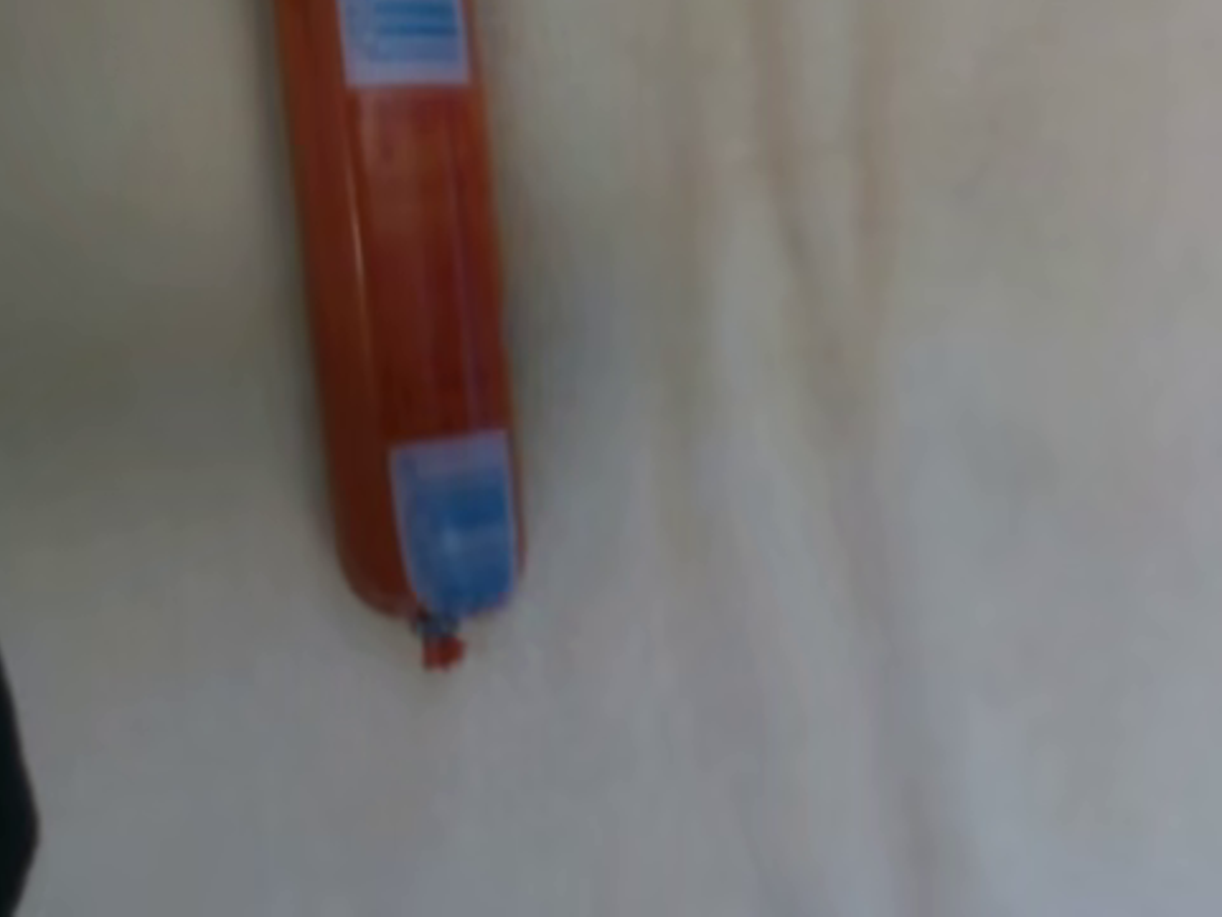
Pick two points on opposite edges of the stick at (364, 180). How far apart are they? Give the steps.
Real span ~ 2.7 cm
Opposite edges: (296, 188), (488, 167)
Span in the image = sqrt((488 - 296)**2 + (188 - 167)**2) = 193 px
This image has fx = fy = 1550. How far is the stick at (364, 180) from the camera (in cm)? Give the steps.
Distance from the camera = focal length * real span / span in the image = 1550 * 2.7 / 193 = 21.7 cm
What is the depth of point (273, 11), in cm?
23.7
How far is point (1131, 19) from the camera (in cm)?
24.5
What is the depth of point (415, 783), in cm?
23.8
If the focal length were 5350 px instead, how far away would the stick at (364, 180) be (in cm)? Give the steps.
Distance from the camera = focal length * real span / span in the image = 5350 * 2.7 / 193 = 74.8 cm
